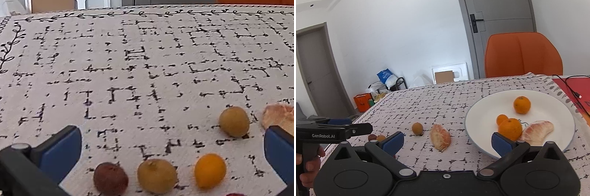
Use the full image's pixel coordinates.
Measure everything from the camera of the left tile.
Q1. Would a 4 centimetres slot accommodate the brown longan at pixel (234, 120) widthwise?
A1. Yes

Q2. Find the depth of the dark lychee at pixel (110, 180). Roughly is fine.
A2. The depth is 20 centimetres.

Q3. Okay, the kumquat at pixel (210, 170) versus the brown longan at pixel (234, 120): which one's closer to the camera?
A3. The kumquat, by the look of it.

